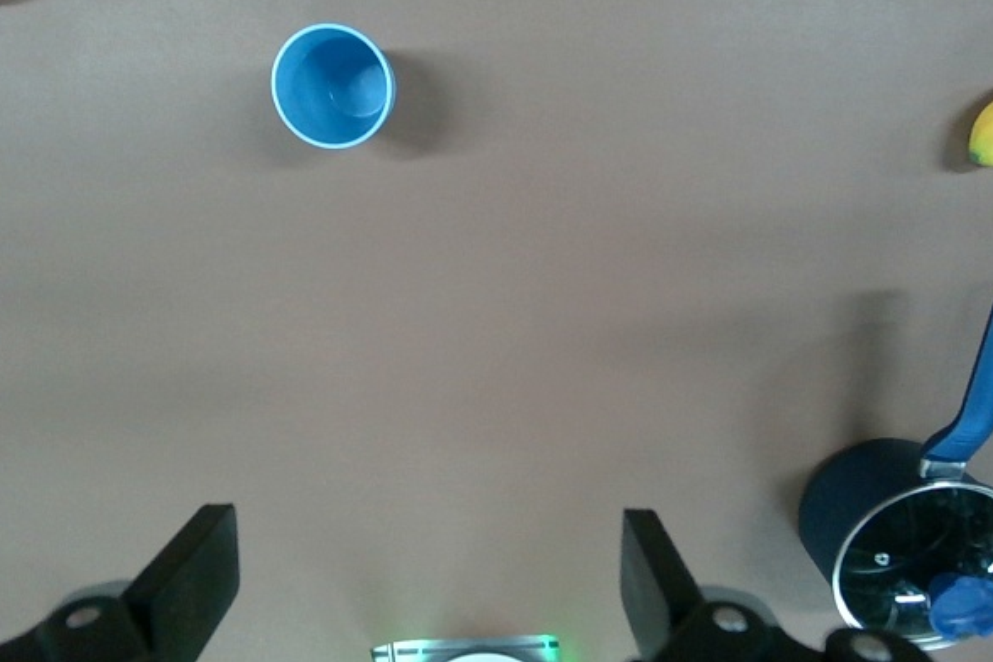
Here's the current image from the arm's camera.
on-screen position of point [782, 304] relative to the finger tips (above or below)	Above.
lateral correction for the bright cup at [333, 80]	Left.
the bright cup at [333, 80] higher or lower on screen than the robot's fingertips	Higher.
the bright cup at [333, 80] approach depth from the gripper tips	15 inches.
